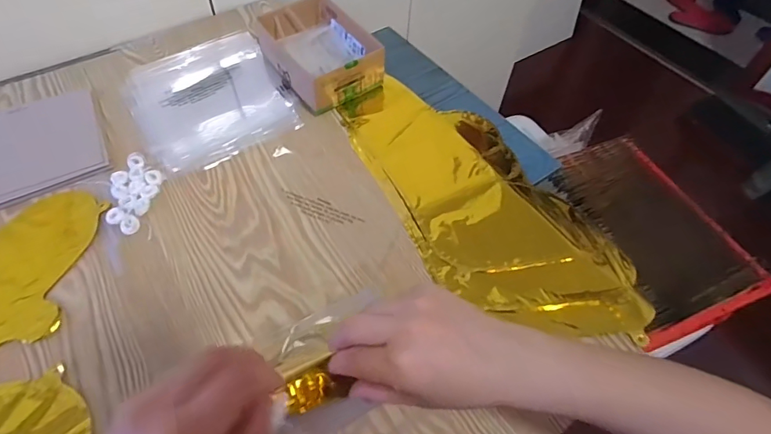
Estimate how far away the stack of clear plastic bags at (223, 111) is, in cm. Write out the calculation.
Endpoints: (142, 137), (279, 80)
Actual size ≈ 22.6 cm
Size in the image = √((279 − 142)² + (137 − 80)²) = 148 px
Focal length ≈ 450 px
Distance from the camera = focal length × actual size ÷ size in the image = 450 × 22.6 ÷ 148 = 68.7 cm
